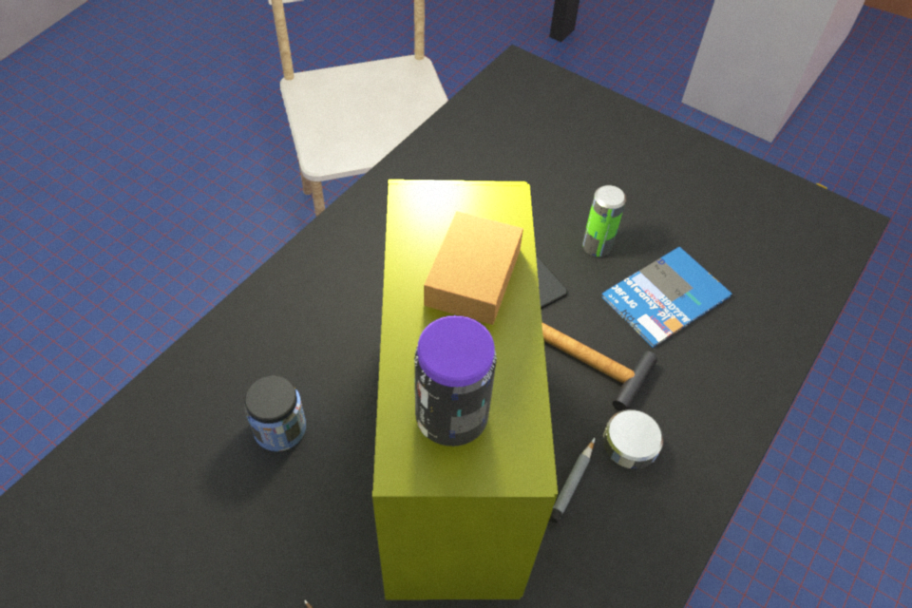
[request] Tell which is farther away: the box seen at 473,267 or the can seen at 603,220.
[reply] can
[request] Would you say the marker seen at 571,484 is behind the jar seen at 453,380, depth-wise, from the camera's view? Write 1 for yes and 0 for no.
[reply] 1
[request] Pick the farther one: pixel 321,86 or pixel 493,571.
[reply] pixel 321,86
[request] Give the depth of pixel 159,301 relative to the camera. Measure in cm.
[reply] 235.6
